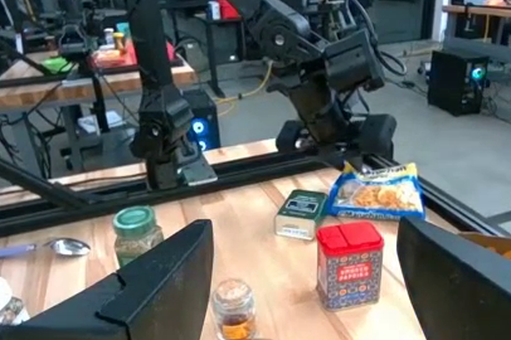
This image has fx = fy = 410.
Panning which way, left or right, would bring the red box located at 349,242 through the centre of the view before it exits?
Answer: Right
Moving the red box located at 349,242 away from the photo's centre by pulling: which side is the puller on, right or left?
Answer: Right
